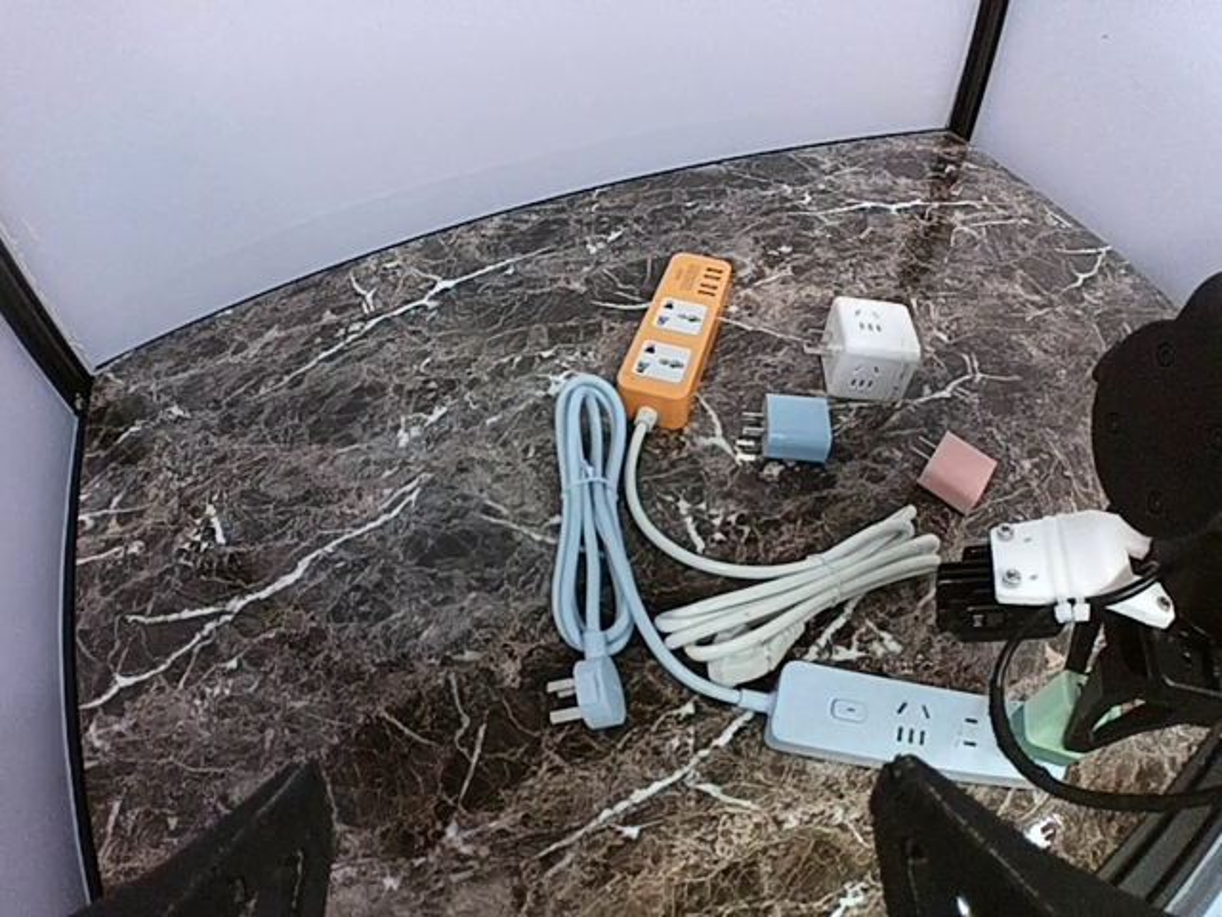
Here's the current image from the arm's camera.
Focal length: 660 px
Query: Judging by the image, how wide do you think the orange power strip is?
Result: Roughly 2.1 inches.
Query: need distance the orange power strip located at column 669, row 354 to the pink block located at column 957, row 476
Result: Roughly 8.3 inches.
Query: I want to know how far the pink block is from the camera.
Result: Roughly 15.0 inches.
